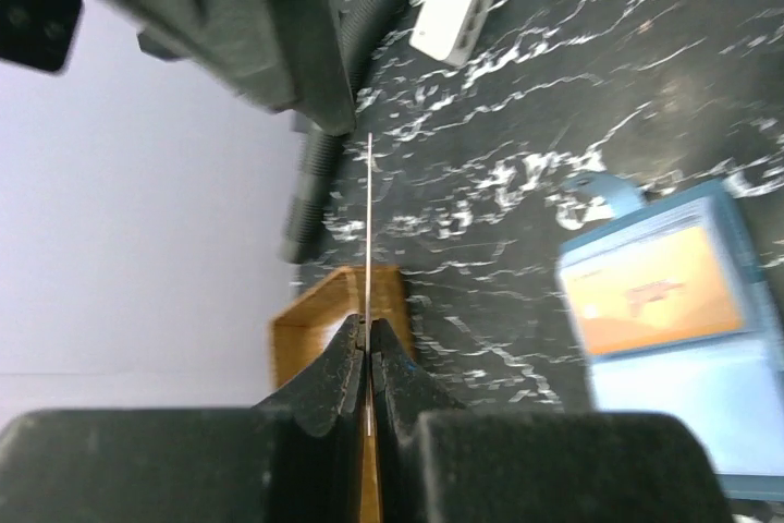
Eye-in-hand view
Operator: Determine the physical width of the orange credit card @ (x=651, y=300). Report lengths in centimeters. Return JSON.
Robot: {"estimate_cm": 5.6}
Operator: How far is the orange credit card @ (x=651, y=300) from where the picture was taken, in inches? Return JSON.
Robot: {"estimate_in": 10.2}
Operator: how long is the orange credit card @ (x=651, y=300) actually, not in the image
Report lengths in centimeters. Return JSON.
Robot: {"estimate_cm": 8.4}
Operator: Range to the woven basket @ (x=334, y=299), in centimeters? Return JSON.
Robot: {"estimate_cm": 58.0}
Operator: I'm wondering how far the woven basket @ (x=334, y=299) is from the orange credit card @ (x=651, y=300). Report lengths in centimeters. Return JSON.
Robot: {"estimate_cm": 38.1}
